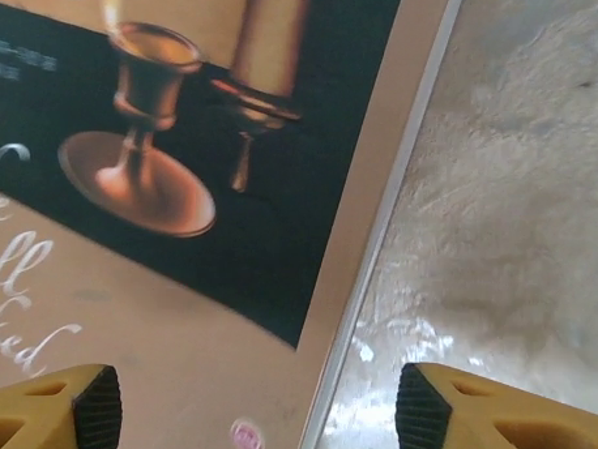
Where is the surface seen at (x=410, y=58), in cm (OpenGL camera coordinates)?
(1.9, 2.8, -8.8)

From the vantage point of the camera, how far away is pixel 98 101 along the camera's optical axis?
0.105 metres

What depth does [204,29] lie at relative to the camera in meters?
0.094

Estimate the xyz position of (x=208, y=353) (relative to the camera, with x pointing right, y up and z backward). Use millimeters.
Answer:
(-21, -29, -117)

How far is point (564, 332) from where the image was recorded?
0.325 feet

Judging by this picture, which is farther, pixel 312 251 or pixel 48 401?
pixel 312 251

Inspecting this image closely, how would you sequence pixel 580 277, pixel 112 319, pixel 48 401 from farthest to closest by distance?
pixel 112 319, pixel 580 277, pixel 48 401

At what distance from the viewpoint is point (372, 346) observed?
114mm

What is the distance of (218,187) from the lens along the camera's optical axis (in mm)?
103

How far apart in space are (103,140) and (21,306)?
0.187ft

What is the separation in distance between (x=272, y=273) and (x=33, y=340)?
0.248ft

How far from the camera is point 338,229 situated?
99 millimetres

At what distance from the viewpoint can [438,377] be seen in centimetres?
8.6

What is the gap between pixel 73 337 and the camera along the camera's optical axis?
12.9cm

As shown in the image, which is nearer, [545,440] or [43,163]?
[545,440]

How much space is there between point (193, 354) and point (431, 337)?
5.3 centimetres
